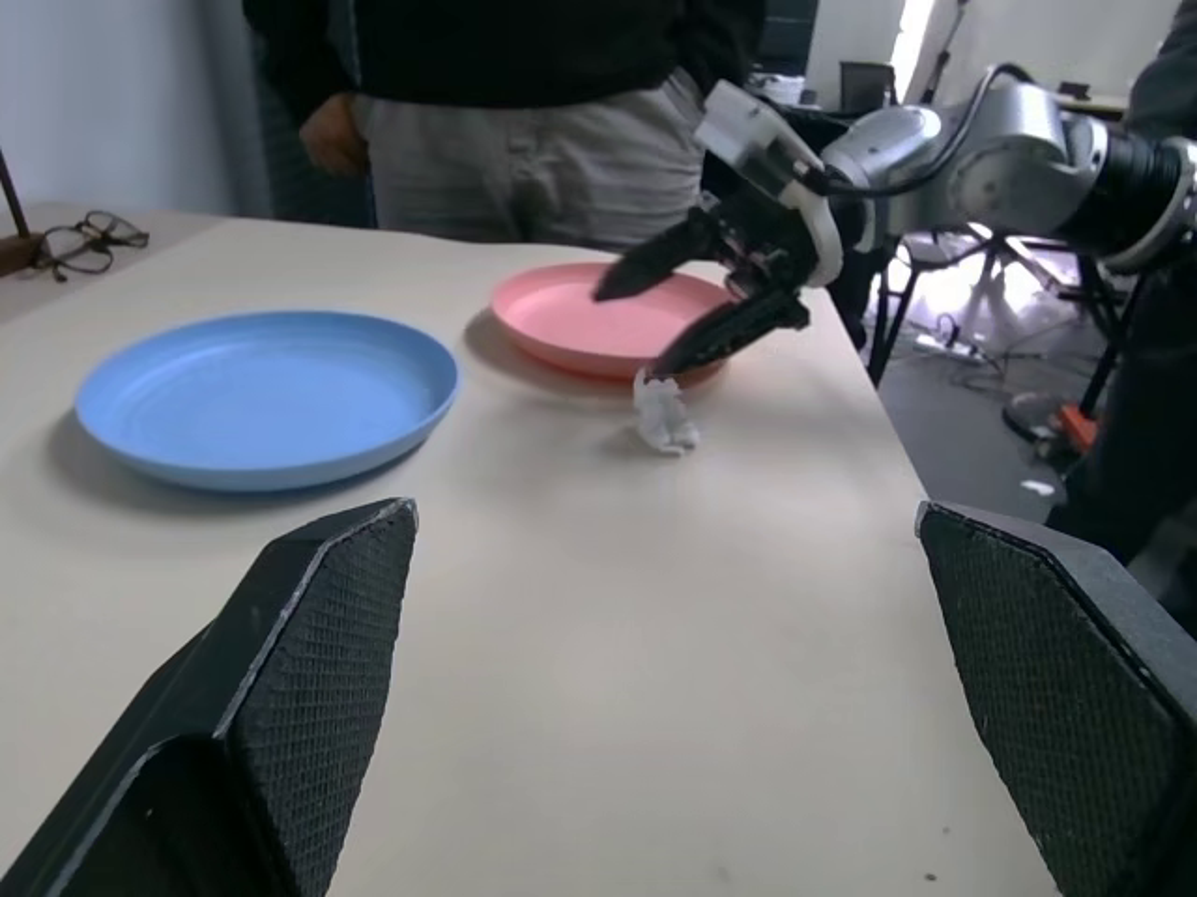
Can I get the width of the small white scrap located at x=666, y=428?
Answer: 29 millimeters
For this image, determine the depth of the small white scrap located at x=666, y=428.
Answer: 417 millimeters
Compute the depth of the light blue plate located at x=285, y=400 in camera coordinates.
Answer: 419 millimeters
